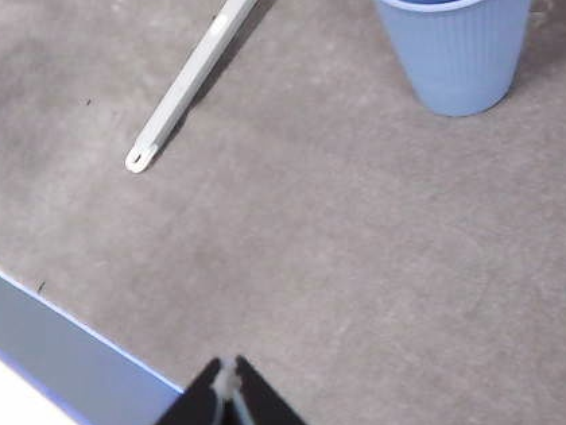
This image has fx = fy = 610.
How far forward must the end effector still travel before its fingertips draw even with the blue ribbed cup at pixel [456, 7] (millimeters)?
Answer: 173
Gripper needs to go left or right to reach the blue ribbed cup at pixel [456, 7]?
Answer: right
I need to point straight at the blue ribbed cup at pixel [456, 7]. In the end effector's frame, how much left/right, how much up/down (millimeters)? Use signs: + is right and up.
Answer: [100, 77]
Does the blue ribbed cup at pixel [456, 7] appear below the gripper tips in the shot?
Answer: no
